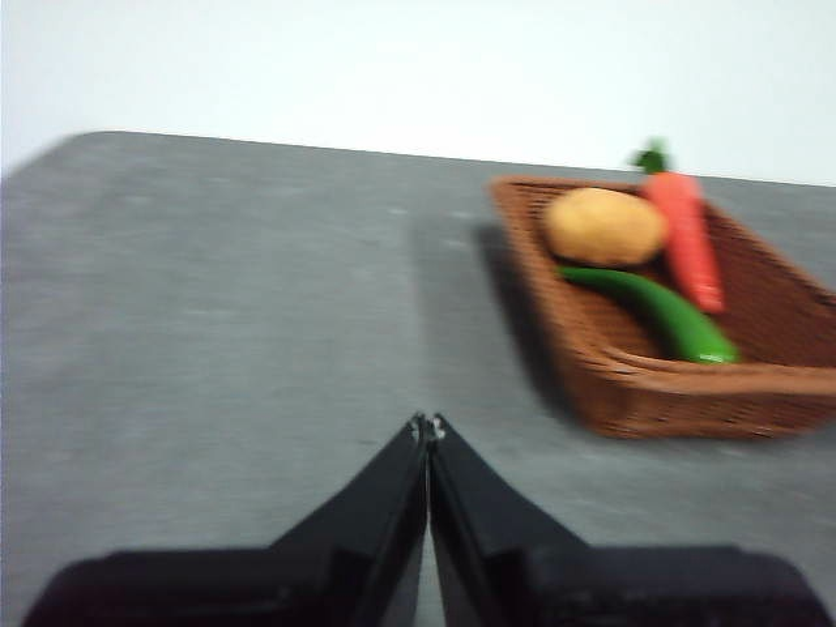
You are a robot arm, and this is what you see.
- Let me know the depth of the yellow-orange oval fruit at <604, 225>. Use a full sentence.
- The z-distance from the camera to the yellow-orange oval fruit at <604, 225> is 454 millimeters.
- left or right of the jaws: the pepper at <661, 308>
Use a full sentence.
- The lateral correction needed for the pepper at <661, 308> is to the right.
- I need the approach-axis distance from the fingertips to the brown wicker basket at <653, 393>. Use a full sentence.
- Along where the gripper points, the separation between its tips and the brown wicker basket at <653, 393> is 134 millimeters.
- From the fingertips, how far forward (along the gripper axis) is the pepper at <661, 308>? Use a full sentence.
- Depth-wise, along the approach, the pepper at <661, 308> lies in front of the fingers by 243 millimeters.
